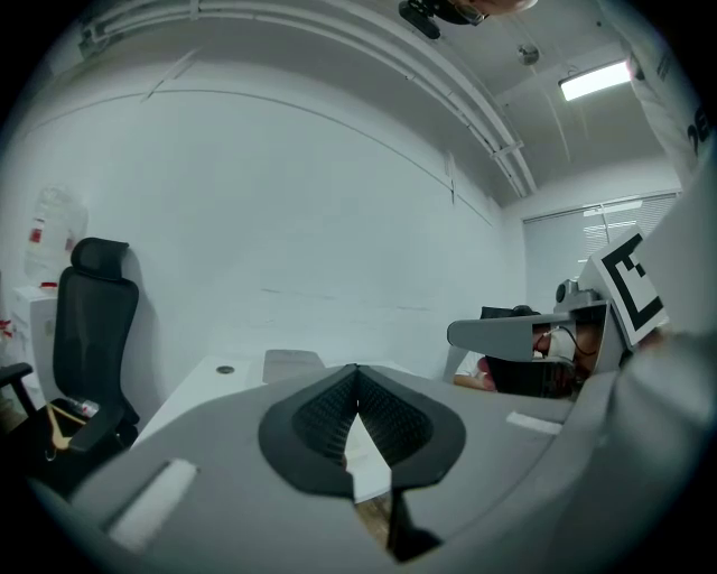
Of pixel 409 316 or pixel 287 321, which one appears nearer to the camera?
pixel 287 321

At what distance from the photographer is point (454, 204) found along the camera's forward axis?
4.367 ft

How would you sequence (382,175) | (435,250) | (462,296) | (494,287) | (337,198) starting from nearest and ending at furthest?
(337,198), (382,175), (435,250), (462,296), (494,287)

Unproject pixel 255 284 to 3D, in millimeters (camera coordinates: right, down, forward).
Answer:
(-427, 0, 642)

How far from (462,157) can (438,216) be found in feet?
4.014

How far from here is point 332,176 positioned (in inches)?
31.77

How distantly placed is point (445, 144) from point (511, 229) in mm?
1664

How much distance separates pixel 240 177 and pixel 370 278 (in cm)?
80.6

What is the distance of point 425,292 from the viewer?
1088mm

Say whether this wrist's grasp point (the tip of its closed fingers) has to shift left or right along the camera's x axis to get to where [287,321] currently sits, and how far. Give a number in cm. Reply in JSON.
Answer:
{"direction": "left", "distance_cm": 31.8}

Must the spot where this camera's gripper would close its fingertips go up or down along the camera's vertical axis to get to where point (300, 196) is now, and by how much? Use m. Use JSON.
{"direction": "up", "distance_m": 0.471}

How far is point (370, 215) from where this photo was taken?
907 millimetres

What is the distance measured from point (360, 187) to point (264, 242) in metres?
0.595

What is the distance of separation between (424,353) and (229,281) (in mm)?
1199

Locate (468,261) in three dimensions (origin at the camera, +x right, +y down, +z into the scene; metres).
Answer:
(1.016, -0.207, 1.388)

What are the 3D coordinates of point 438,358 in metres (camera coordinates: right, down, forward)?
(0.610, 0.564, 1.156)

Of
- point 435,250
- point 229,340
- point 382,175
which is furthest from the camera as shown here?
point 435,250

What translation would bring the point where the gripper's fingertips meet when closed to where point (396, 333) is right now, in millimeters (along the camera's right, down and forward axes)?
(214, 239, 854)

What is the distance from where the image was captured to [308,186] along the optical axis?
2.455ft

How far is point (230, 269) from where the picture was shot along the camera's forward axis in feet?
1.947

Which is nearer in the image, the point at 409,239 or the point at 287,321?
the point at 287,321

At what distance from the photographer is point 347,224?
841 millimetres

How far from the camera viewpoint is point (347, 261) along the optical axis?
2.747 ft

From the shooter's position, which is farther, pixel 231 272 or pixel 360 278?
pixel 360 278

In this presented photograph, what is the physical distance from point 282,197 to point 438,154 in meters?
1.553

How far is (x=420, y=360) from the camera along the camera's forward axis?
1.064 metres

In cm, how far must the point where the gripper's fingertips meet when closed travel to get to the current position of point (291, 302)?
67.0
